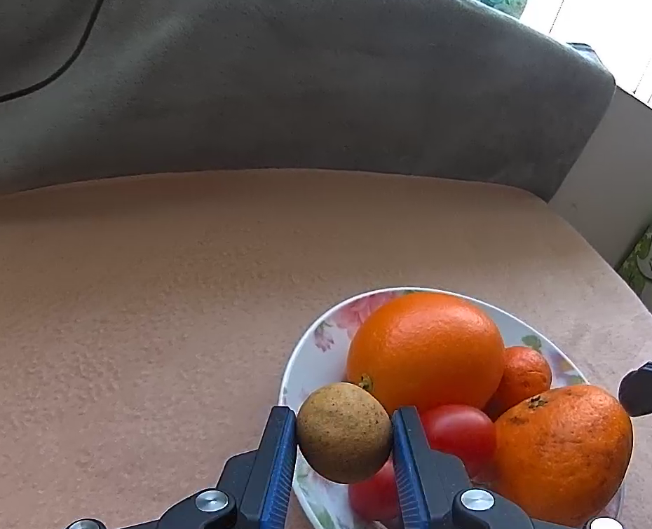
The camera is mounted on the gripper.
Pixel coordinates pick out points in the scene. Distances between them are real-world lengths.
(1) Between point x=70, y=387 and point x=545, y=142, what's the distance? Write numbers in words.
Solution: four hundred seventy-eight millimetres
(2) I need to know which is nearer the camera, point x=249, y=208 or point x=405, y=478.
Solution: point x=405, y=478
(3) How do point x=215, y=155 and point x=477, y=173 compare, which is closer to the camera?
Solution: point x=215, y=155
(4) Give the depth of point x=2, y=237 relative to the camera. Write numbers in words.
Solution: two hundred thirty millimetres
(5) In this picture, how far from the camera is point x=545, y=142? Write numbers in words.
Solution: four hundred nineteen millimetres
(6) Distance of point x=70, y=387 from the lens? Write numbers in words.
Solution: one hundred seventy-five millimetres
(7) What's the length of the vector from point x=2, y=237 to point x=477, y=173? Write numbers in words.
Solution: four hundred twenty-eight millimetres
(8) Determine the distance from point x=215, y=155 to point x=405, y=478. Write numbers in words.
Solution: two hundred sixty-six millimetres
